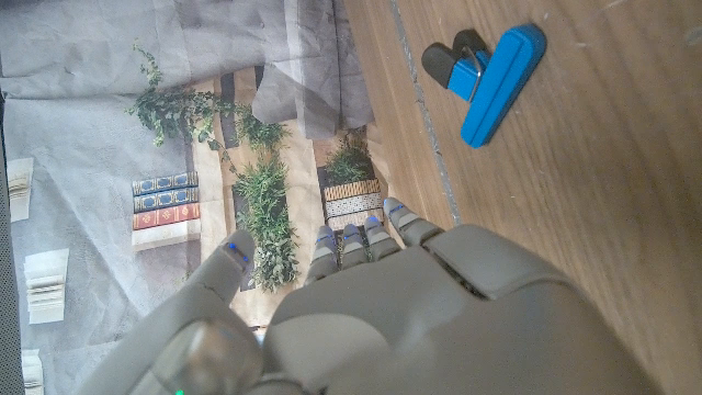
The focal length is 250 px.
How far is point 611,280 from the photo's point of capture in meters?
0.114

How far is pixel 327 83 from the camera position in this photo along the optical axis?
57.4 cm

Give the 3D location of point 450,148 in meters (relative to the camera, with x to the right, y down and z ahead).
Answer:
(0.101, -0.048, 0.236)

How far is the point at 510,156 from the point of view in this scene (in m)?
0.160

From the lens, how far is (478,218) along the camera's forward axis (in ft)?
0.709

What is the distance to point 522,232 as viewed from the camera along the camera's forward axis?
0.165 metres

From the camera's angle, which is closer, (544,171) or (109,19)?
(544,171)

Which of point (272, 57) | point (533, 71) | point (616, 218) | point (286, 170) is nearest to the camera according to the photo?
point (616, 218)

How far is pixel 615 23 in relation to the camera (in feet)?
0.297

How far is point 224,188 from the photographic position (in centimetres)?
52.3

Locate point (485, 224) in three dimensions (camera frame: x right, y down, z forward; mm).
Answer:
(119, 17, 208)

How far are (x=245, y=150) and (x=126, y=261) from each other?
1.032ft

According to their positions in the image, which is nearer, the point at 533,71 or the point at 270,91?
the point at 533,71

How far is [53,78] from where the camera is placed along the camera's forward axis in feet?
1.884

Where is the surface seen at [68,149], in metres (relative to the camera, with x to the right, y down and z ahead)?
(-0.614, -0.109, 0.545)

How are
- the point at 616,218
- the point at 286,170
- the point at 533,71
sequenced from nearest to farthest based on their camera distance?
1. the point at 616,218
2. the point at 533,71
3. the point at 286,170

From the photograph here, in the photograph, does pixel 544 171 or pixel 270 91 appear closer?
pixel 544 171

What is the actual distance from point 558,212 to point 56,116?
89.0 centimetres

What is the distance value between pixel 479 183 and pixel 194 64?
0.677 metres

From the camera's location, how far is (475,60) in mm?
150

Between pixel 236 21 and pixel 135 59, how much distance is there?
0.258 metres

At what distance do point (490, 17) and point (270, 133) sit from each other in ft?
1.492

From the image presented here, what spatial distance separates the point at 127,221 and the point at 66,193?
6.20 inches
